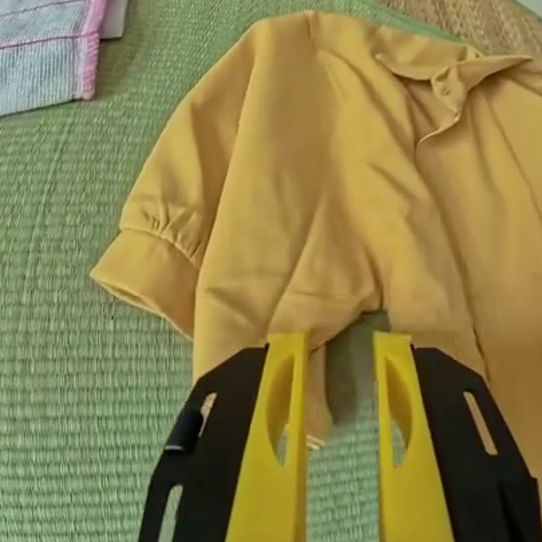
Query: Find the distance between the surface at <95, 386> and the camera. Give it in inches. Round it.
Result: 7 in
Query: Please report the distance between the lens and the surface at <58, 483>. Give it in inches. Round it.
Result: 7 in
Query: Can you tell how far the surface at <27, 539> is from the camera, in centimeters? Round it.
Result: 15 cm
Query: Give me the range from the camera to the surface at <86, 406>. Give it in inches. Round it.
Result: 7 in
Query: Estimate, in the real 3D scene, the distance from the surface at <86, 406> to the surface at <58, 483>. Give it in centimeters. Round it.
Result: 5 cm
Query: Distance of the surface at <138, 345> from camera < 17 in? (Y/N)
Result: Y
